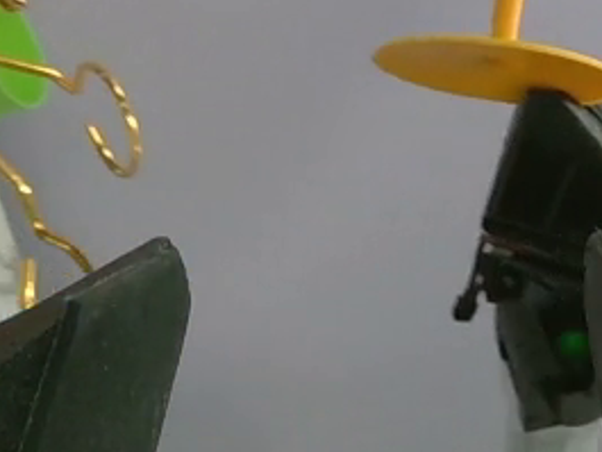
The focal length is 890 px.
Operator: depth of point (496, 23)
Round it. Write numbers in words.
Robot: twenty-five centimetres
Operator: Estimate how far from the lens point (153, 119) is. Round it. Write numbers in words.
Robot: ninety centimetres
Operator: Is point (366, 23) out past 38 centimetres from the camera? Reply YES or NO.
Robot: YES
Operator: depth check: point (435, 23) vs point (37, 366), which is farther
Robot: point (435, 23)
